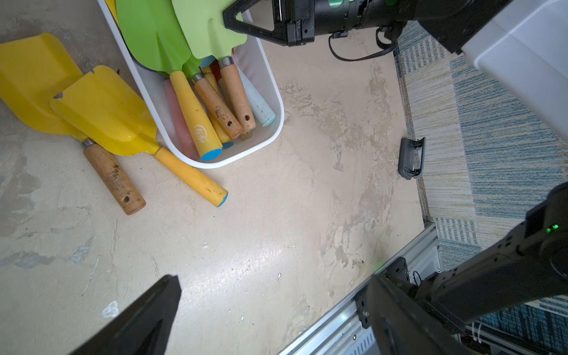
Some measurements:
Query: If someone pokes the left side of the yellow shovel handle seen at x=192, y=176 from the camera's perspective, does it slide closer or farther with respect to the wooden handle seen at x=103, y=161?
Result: farther
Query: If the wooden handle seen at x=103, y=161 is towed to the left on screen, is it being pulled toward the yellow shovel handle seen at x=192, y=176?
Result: no
